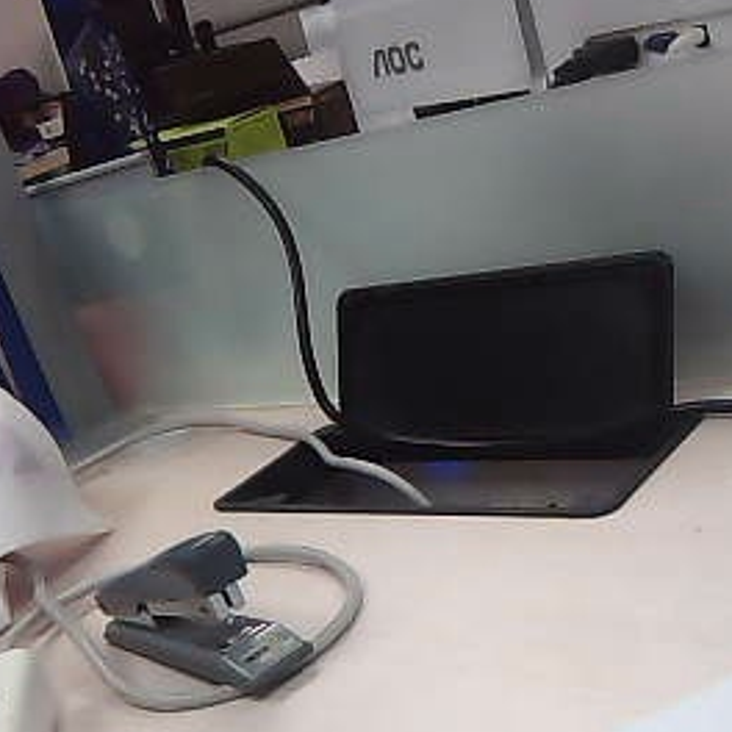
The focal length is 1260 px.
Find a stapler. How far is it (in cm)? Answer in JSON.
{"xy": [170, 608], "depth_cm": 54.3}
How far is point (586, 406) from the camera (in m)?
0.663
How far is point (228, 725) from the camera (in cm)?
49.7
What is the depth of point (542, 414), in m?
0.677
